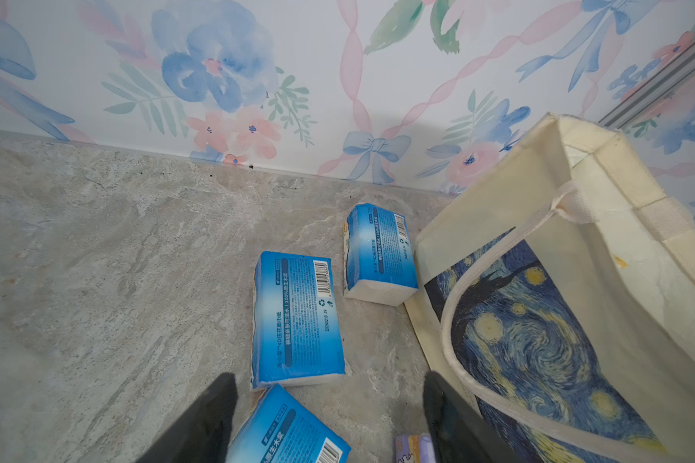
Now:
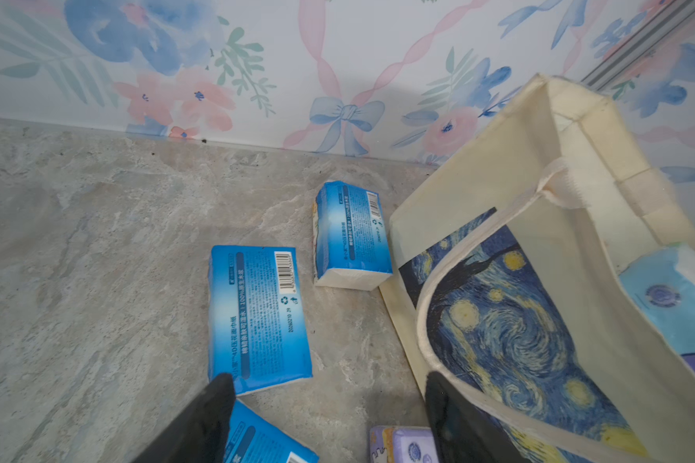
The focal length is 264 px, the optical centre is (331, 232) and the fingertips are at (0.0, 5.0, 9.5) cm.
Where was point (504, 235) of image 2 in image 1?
[524, 252]
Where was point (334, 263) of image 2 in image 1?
[364, 275]
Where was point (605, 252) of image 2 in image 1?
[614, 261]
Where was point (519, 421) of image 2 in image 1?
[542, 424]
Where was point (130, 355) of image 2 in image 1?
[186, 343]
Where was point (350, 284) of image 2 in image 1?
[377, 297]
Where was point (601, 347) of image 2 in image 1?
[619, 353]
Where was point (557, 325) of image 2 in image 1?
[579, 337]
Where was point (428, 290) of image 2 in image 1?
[453, 301]
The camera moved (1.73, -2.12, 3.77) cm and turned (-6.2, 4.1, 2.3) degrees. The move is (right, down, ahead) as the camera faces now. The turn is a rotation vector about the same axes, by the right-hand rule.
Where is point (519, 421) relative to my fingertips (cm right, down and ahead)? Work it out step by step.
Same point in image 1: (542, 424)
Lens distortion: small
Without the rotation = (542, 424) rotated by (6.2, -4.1, -2.3) degrees = (507, 368)
Shift in y = 368 - 421 = -53 px
Pixels from centre = 368 - 232 = 136 px
Depth = (focal length · move down - pixels from centre · move ahead) / shift = (264 · (-2.12) - 136 · 3.77) / (-53) = (-559.68 - 512.72) / (-53) = -1072.4 / (-53) = 20.2 cm
Right of the camera ≈ 14.5 cm
Down from the camera ≈ 13.6 cm
Offset = (right, down, depth) - fingertips = (14.5, 13.6, 20.2) - (0.0, 5.0, 9.5) = (14.5, 8.6, 10.7) cm
Is that point where the fingertips would close? no
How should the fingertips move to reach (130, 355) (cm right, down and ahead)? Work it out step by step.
Same point in image 1: (186, 343)
Lens distortion: small
Without the rotation = (186, 343) rotated by (6.2, -4.1, -2.3) degrees = (171, 321)
Shift in x = 171 - 130 = 41 px
Pixels from centre = 171 - 331 = -160 px
Depth = (focal length · move right - pixels from centre · move ahead) / shift = (264 · 1.73 - (-160) · 3.77) / 41 = (456.72 - (-603.2)) / 41 = 1059.92 / 41 = 25.9 cm
Right of the camera ≈ -19.8 cm
Down from the camera ≈ 11.3 cm
Offset = (right, down, depth) - fingertips = (-19.8, 11.3, 25.9) - (0.0, 5.0, 9.5) = (-19.8, 6.3, 16.4) cm
Is that point where the fingertips would close? no
